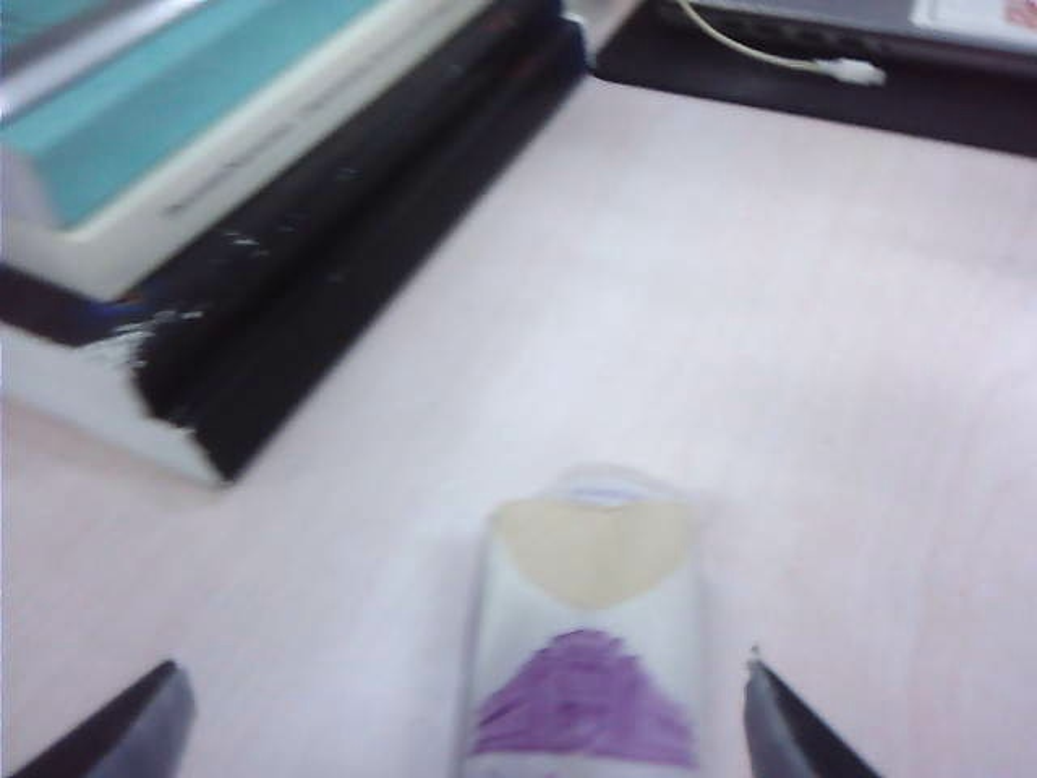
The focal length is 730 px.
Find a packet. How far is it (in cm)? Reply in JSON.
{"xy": [588, 649], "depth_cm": 16.4}
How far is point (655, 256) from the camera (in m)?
0.296
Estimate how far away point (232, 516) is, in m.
0.220
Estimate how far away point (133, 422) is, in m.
0.218
